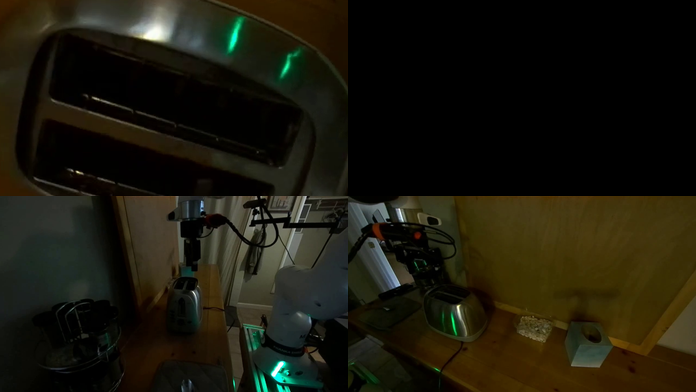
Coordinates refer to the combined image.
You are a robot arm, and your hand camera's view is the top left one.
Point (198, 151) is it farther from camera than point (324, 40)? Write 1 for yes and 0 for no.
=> 0
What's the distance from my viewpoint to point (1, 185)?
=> about 46.4 centimetres
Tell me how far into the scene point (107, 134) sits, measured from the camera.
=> about 25.7 centimetres
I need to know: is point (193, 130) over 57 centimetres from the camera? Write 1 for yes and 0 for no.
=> 0
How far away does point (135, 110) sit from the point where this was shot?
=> about 25.7 centimetres
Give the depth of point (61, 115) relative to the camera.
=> about 25.5 centimetres
